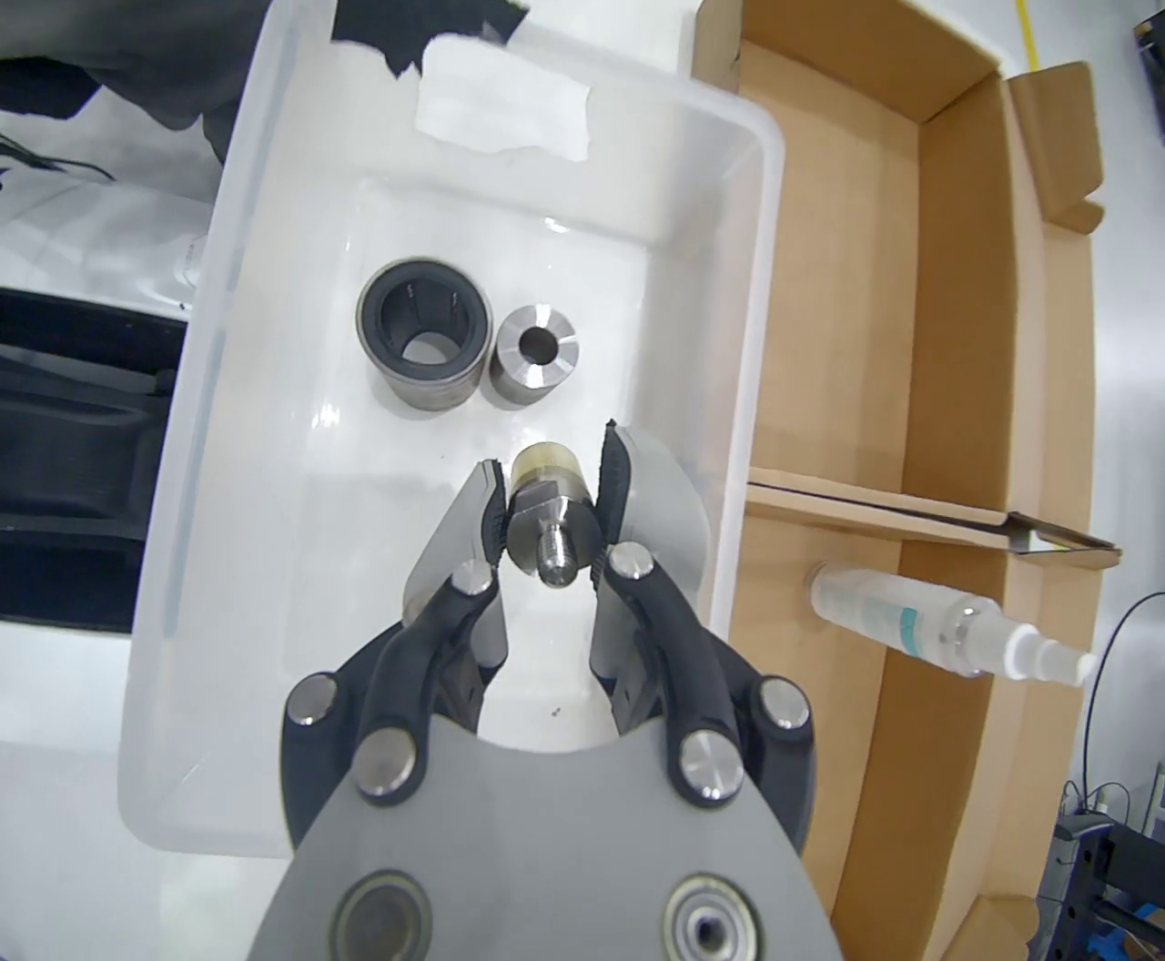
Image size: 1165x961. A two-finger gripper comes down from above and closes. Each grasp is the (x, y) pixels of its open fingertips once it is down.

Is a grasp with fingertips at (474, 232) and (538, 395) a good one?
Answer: No

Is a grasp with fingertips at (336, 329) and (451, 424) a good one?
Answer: No

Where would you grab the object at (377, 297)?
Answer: [[344, 354], [510, 324]]

